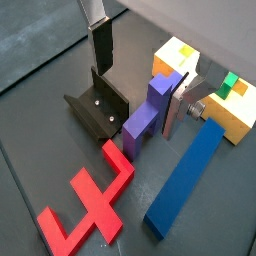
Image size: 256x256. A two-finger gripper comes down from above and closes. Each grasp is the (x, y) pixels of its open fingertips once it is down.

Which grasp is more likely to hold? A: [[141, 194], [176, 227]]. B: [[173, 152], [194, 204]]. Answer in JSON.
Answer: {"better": "B", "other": "off_balance"}

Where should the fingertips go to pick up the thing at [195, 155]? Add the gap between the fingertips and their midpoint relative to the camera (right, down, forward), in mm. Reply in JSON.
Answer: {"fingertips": [[172, 161], [198, 189]], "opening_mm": 59, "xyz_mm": [114, 67, 294]}

